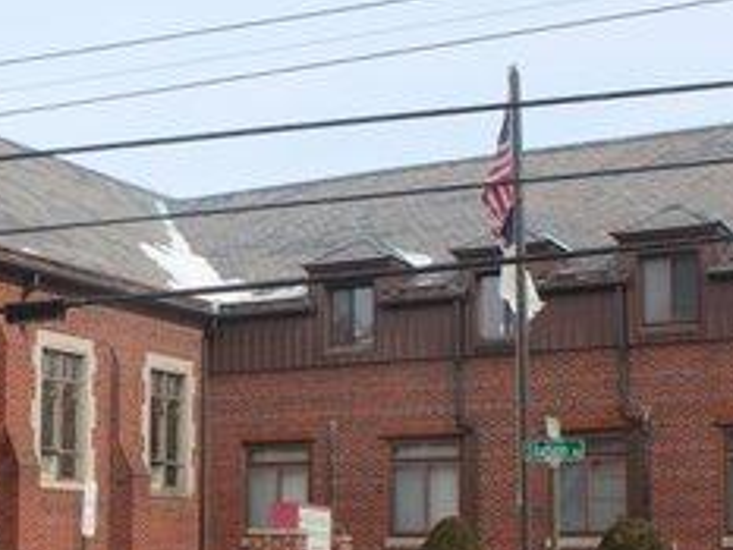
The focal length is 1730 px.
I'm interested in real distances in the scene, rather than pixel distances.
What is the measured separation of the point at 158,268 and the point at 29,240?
4.75m

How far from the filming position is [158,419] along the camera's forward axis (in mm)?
31925

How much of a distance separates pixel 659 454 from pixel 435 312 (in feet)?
15.6

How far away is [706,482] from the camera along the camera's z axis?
29.1 metres

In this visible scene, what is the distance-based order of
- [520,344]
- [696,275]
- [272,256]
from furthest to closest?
[272,256] > [696,275] > [520,344]

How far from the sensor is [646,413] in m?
29.5

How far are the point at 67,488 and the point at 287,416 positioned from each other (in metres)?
5.17

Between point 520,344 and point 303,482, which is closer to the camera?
point 520,344

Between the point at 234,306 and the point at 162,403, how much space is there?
2.43 m

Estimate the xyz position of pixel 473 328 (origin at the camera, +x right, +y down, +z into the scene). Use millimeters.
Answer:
(1884, 959, 31069)

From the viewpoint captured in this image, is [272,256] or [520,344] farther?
[272,256]

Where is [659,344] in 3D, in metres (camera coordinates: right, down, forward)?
(4.87, 1.17, 29.56)

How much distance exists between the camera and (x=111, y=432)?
1179 inches

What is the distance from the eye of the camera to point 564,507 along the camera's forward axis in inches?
1189

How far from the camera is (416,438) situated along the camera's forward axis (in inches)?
1236

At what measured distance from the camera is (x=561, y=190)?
111 ft

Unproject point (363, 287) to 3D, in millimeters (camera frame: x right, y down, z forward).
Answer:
(-68, 239, 32322)

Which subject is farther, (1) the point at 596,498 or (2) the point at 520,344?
(1) the point at 596,498

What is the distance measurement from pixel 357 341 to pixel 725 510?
7.33 m

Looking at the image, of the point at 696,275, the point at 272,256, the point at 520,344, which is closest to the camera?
the point at 520,344

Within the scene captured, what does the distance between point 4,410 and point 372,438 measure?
293 inches

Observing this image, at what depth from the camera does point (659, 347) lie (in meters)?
29.6

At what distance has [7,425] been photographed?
27.2 m
